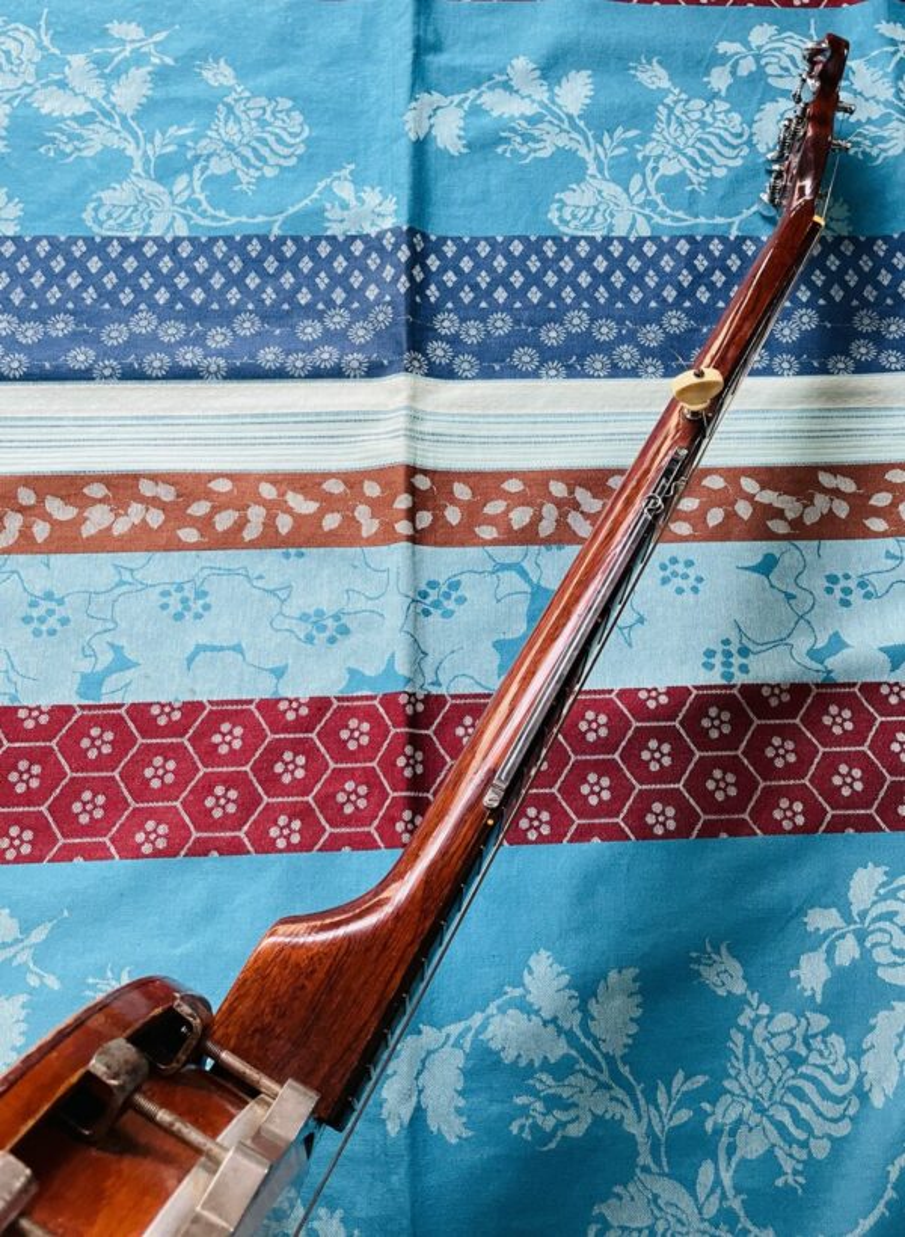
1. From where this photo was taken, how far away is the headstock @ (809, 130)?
119.2 cm
